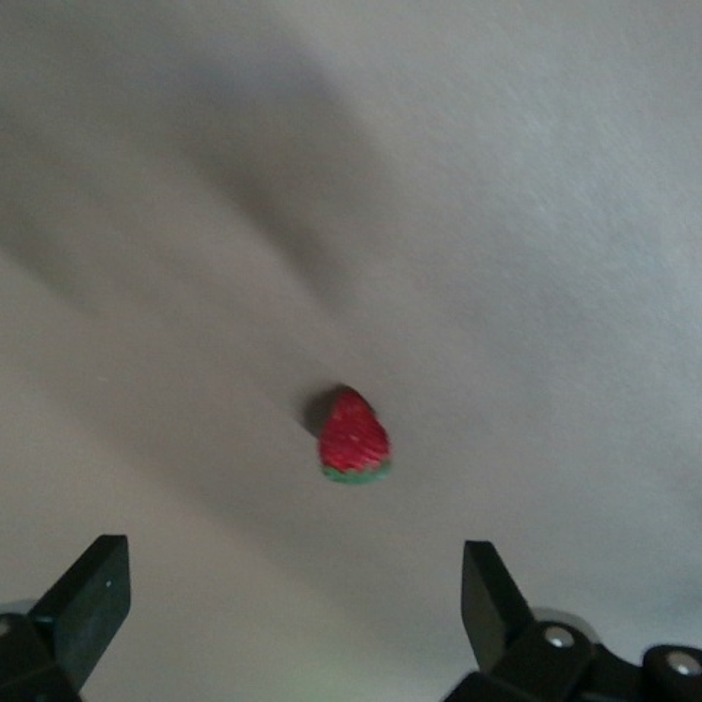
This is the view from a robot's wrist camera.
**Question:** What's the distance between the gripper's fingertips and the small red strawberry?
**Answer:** 2.8 inches

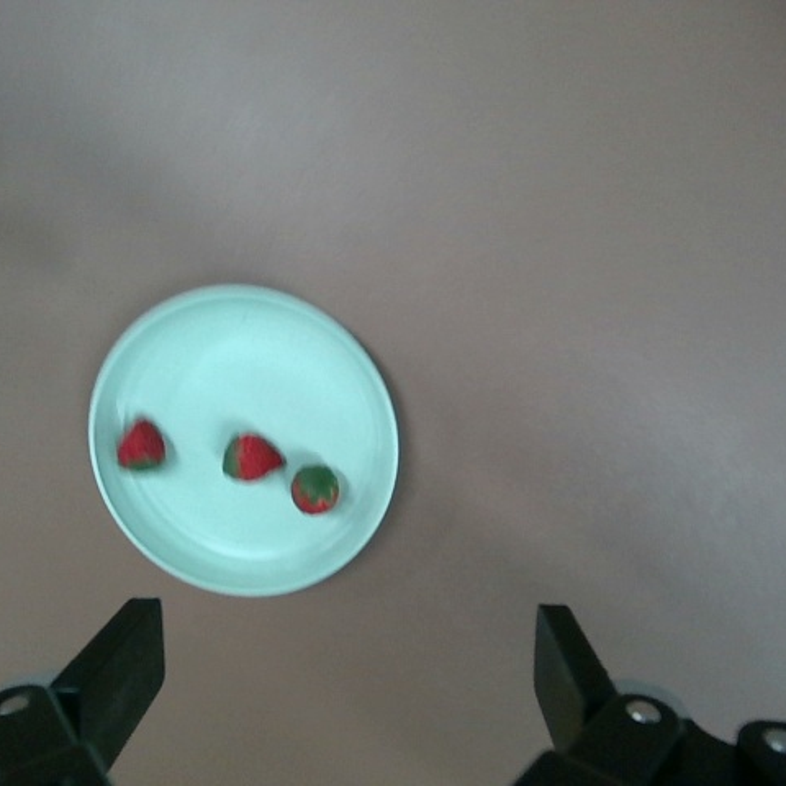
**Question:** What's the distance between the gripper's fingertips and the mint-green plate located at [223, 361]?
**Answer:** 11.2 inches

